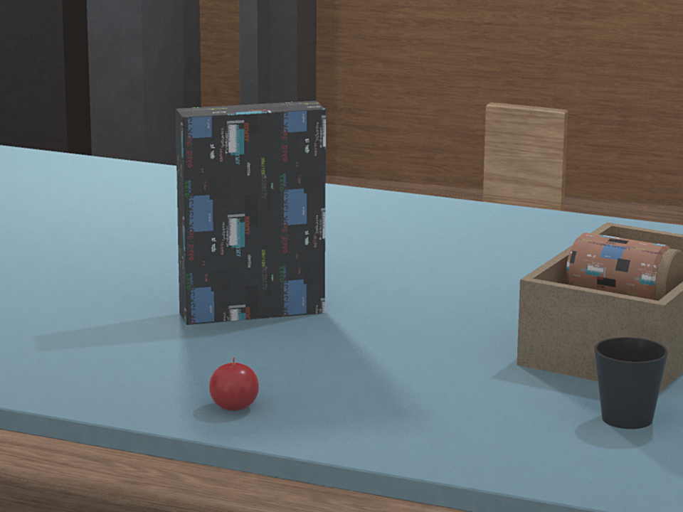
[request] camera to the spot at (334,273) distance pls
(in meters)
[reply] ~2.98 metres
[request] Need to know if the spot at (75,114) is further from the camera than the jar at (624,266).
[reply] yep
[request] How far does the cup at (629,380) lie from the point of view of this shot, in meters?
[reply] ~2.39 metres
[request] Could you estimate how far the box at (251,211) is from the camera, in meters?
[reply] ~2.74 metres
